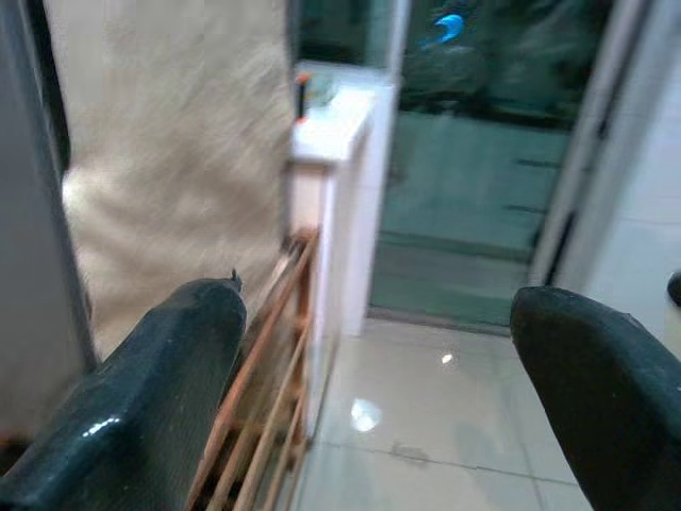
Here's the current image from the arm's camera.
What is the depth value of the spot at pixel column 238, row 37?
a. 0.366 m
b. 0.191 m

a

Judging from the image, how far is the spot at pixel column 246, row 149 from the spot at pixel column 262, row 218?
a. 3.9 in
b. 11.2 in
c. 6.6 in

a

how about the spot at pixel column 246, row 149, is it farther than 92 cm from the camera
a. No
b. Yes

a

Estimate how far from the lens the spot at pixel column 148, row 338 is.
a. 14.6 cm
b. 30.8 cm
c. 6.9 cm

c

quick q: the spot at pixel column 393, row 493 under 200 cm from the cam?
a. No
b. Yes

b

